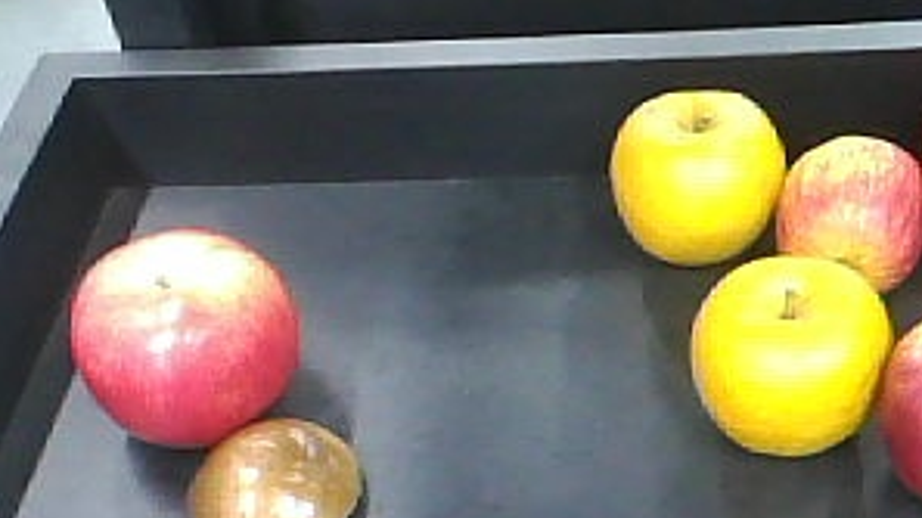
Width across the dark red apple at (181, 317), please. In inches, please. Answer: 3.5 inches
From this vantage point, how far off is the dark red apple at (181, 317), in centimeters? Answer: 62.0 centimeters
